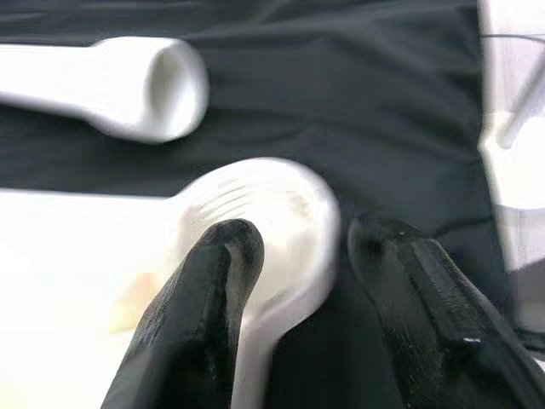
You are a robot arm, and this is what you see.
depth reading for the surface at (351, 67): 0.19 m
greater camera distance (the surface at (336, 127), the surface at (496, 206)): the surface at (336, 127)
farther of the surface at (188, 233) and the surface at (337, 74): the surface at (337, 74)
